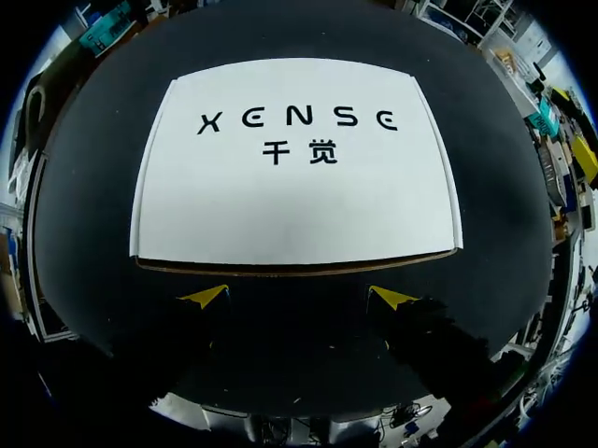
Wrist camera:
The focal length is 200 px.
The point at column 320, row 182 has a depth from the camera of 0.095 metres.
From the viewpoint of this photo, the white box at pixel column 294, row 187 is 0.095 metres away.
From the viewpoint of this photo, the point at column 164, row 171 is 0.095 metres away.
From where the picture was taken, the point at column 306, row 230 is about 0.092 metres away.
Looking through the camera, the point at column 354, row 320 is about 0.118 metres away.
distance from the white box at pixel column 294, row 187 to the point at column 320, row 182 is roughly 0.013 metres
